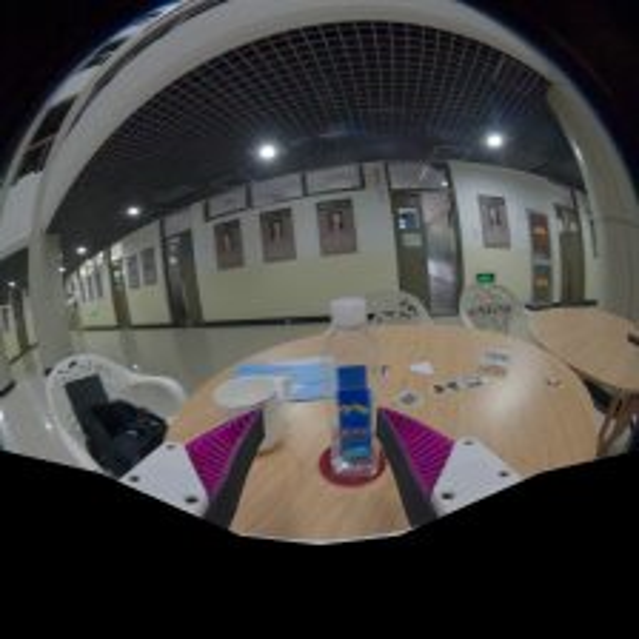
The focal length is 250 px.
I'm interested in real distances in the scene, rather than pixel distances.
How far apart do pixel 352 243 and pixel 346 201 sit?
653mm

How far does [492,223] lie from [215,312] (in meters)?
4.947

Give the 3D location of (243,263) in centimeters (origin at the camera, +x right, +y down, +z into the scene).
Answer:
(-127.8, -91.9, 400.8)

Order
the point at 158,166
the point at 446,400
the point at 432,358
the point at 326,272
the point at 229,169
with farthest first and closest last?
the point at 326,272, the point at 229,169, the point at 158,166, the point at 432,358, the point at 446,400

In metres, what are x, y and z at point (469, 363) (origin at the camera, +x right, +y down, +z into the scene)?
(0.487, 0.147, 0.700)

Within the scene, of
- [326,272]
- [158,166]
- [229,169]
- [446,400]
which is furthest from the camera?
[326,272]

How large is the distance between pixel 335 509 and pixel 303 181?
392.7cm

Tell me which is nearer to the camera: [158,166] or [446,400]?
[446,400]

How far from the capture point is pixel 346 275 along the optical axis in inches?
144.56

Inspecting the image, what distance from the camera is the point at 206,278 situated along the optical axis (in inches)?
167.18

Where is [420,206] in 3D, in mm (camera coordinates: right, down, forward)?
(1454, -1610, 3137)

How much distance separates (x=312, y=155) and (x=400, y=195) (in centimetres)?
137.9

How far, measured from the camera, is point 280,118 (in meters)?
1.702

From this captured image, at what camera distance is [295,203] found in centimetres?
354.4

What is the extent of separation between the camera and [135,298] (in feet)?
15.609

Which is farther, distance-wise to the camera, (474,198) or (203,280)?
(203,280)

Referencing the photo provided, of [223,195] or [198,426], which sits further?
[223,195]

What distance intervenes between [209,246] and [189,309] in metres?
1.340

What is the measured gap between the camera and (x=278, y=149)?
240.5cm

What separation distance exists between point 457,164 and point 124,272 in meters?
7.264

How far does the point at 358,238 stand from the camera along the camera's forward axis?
11.439 feet

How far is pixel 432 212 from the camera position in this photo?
123.02 inches

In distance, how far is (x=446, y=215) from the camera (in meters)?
3.082
